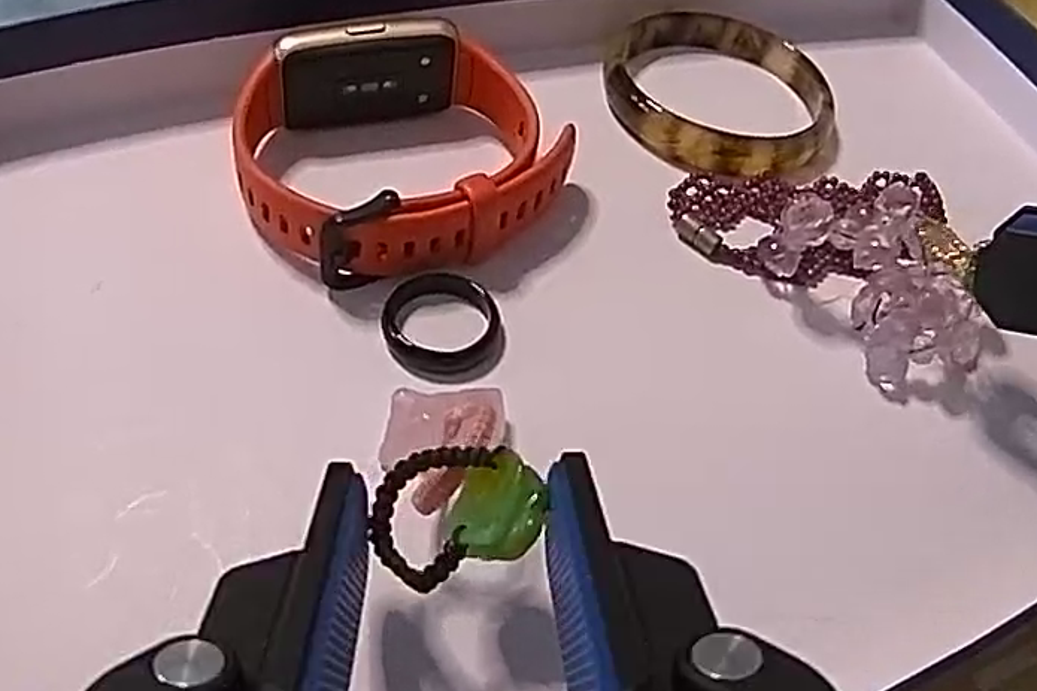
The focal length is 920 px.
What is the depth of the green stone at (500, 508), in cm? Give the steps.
Physical size ≈ 1.5 cm
Edge pixels: (477, 558), (523, 459)
Size in pixels = √((523 − 477)² + (558 − 459)²) = 109 px
Distance = focal length × physical size / size in pixels = 920 × 1.5 / 109 = 12.7 cm
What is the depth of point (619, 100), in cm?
22.3
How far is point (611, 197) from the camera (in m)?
0.206
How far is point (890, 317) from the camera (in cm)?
18.1
